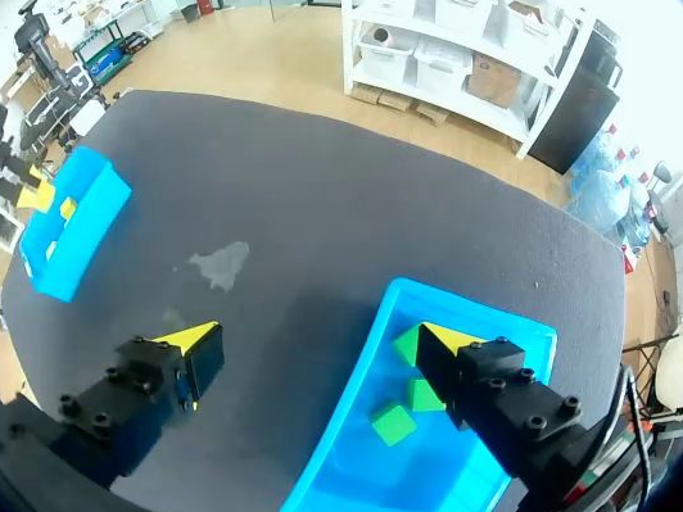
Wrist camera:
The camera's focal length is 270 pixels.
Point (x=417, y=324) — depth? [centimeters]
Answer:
Close to 25.4 cm.
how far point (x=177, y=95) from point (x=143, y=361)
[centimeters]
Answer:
I'd say 57.8 cm.
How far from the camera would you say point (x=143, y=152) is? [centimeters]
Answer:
Estimated at 35.5 cm.
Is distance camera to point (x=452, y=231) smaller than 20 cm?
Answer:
No
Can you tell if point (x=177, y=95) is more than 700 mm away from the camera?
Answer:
No
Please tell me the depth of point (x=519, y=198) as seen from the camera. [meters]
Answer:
Depth: 0.309 m.
